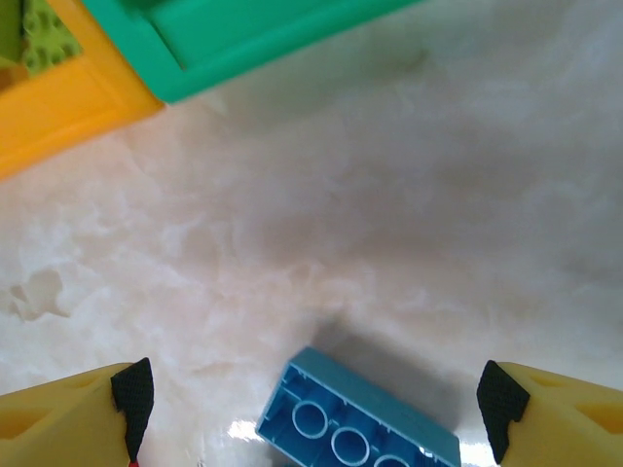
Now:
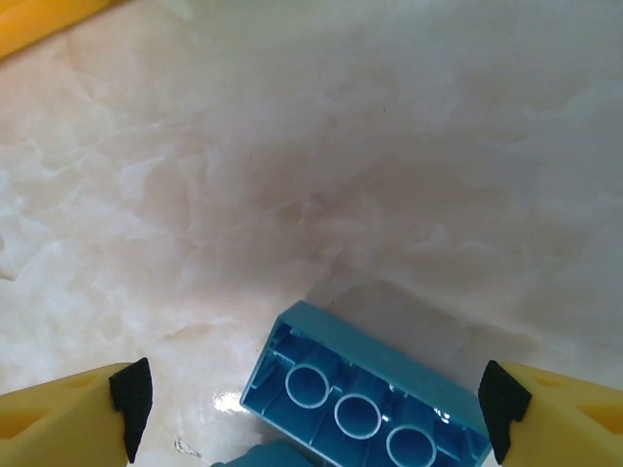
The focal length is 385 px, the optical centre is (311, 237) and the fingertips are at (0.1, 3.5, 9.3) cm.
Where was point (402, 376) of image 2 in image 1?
[388, 414]
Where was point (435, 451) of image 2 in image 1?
out of view
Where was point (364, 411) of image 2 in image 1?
[356, 442]
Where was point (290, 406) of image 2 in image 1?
[296, 435]
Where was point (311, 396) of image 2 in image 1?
[313, 428]
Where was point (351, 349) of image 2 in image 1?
[347, 390]
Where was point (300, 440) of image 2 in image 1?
[303, 464]
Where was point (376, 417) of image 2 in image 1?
[365, 448]
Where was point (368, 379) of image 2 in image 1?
[361, 416]
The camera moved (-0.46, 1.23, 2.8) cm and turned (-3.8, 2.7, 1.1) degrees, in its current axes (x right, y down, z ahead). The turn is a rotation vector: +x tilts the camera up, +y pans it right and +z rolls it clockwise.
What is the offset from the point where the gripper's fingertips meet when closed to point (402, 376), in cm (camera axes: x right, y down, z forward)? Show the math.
Match in image 1: (388, 414)
Lens distortion: small
Corrected for the turn = (388, 414) rotated by (3.8, -2.7, -1.1) degrees = (370, 381)
Disparity in x = 370 - 402 = -32 px
Pixels from centre = 370 - 311 = 59 px
Depth = (focal length · move right - pixels from centre · move ahead) / disparity = (385 · (-0.46) - 59 · 2.8) / (-32) = (-177.1 - 165.2) / (-32) = -342.3 / (-32) = 10.7 cm
Right of the camera = (x - centre x) · depth / focal length = (402 - 311) · 10.7 / 385 = 2.5 cm
Down from the camera = (y - centre y) · depth / focal length = (376 - 237) · 10.7 / 385 = 3.9 cm
Offset = (right, down, depth) - fingertips = (2.5, 3.9, 10.7) - (0.1, 3.5, 9.3) = (2.4, 0.4, 1.4) cm
Between the fingers? maybe
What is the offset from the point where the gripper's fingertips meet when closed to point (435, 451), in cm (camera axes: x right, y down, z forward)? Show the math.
Match in image 1: out of view, so can't triangulate
Estimated depth ≈ 9.9 cm
Right of the camera = (x - centre x) · depth / focal length = (435 - 311) · 9.9 / 385 = 3.2 cm
Down from the camera = (y - centre y) · depth / focal length = (451 - 237) · 9.9 / 385 = 5.5 cm
Offset = (right, down, depth) - fingertips = (3.2, 5.5, 9.9) - (0.1, 3.5, 9.3) = (3.1, 2.0, 0.6) cm
Between the fingers? no
